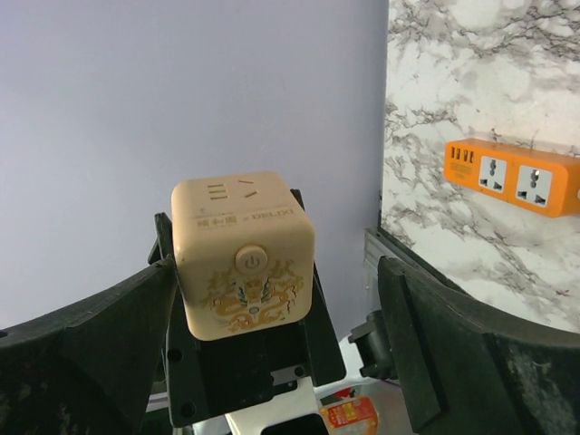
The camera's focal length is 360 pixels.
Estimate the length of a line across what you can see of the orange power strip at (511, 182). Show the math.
Physical size ≈ 5.6 cm
Opposite edges: (508, 202), (518, 147)
Size in pixels = √((518 - 508)² + (202 - 147)²) = 56 px
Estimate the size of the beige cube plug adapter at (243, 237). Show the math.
Physical size ≈ 7.3 cm
Opposite edges: (236, 175), (254, 330)
Size in pixels = √((254 - 236)² + (330 - 175)²) = 156 px
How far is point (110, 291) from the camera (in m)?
0.106
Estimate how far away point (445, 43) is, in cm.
45.2
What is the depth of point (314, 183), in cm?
70.3
